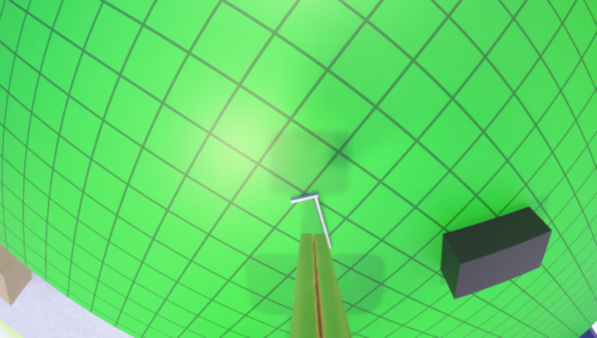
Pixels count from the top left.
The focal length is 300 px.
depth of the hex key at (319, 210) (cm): 24.1
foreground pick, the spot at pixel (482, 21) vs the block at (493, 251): spot at pixel (482, 21)
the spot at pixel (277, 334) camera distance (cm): 33.0
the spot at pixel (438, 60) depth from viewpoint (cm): 18.8
